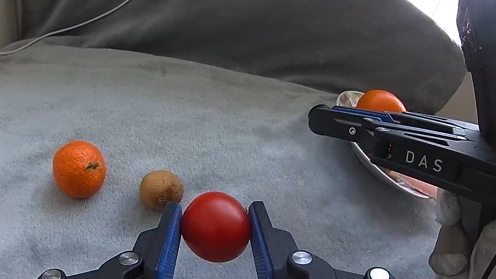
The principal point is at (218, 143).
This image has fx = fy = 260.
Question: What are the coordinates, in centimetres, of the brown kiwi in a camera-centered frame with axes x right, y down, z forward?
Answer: (-3.4, 2.7, 15.6)

